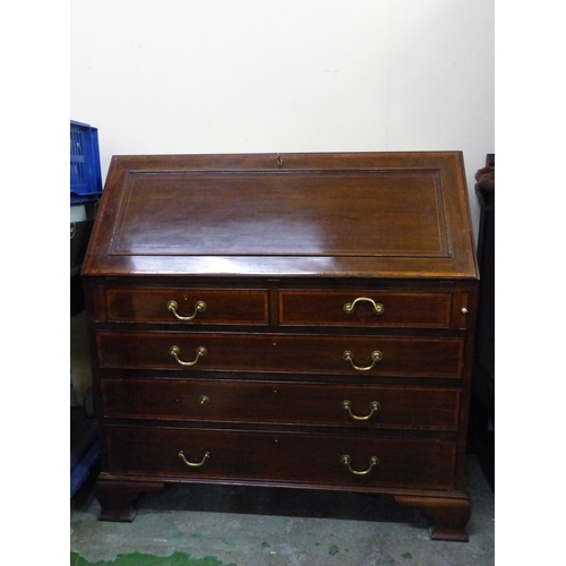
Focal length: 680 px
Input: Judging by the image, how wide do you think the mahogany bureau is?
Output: Roughly 1.11m.
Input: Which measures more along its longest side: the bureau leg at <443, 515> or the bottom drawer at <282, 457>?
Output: That's the bottom drawer.
